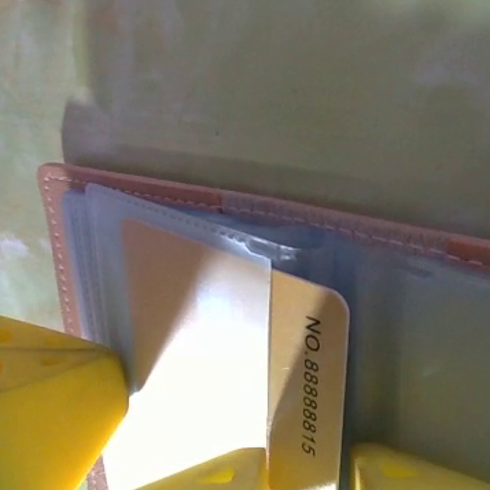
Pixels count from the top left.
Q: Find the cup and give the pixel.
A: I can't see the cup here.
Q: Can you see a yellow card? Answer yes or no.
A: Yes
